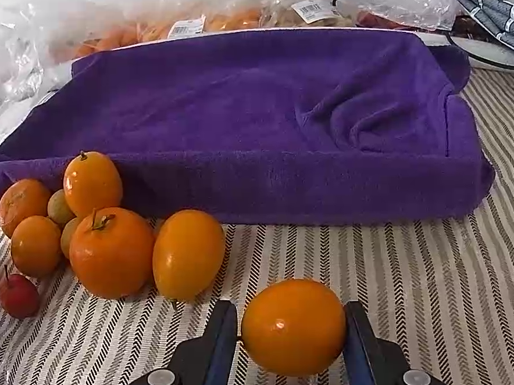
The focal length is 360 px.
For the smooth orange located at (x=296, y=321), the width is 3.1 centimetres.
Measured point to point, the small red fruit located at (x=18, y=292) and the smooth orange located at (x=296, y=321) are 14.6 centimetres apart.
Of the small red fruit and the smooth orange located at (x=296, y=321), the one farther from the camera is the small red fruit.
